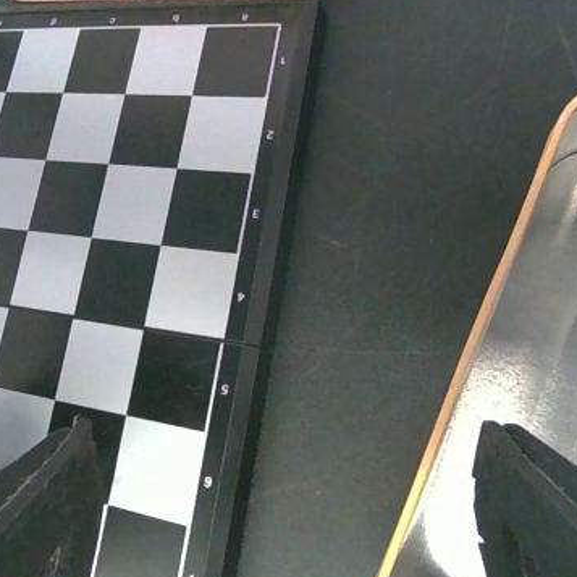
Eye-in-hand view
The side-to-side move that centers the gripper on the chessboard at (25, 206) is 4.3 inches left.
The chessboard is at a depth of 10.6 inches.
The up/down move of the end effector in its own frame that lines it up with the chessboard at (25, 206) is 1.3 inches down.
